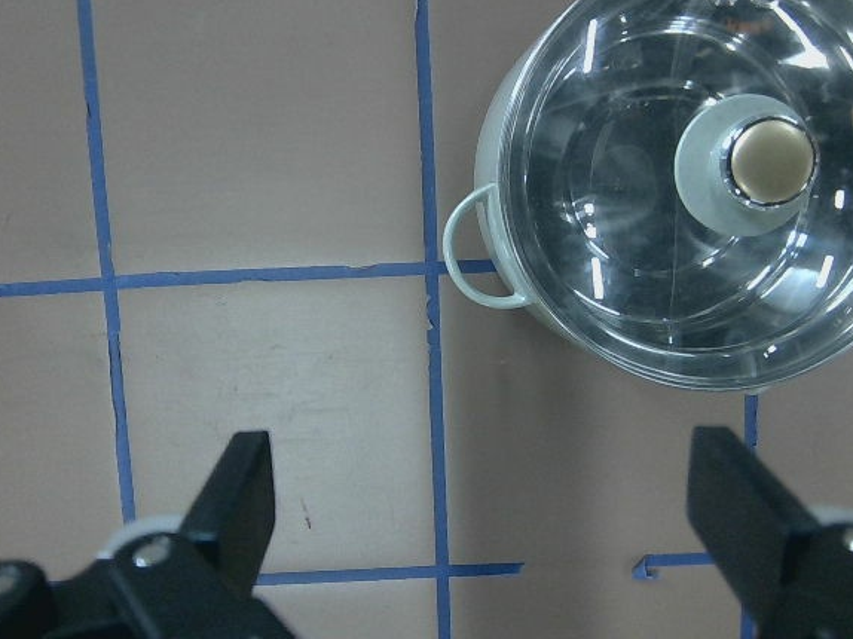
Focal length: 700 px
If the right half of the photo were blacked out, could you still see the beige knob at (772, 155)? no
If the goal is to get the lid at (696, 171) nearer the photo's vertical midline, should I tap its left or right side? right
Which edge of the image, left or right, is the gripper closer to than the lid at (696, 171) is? left
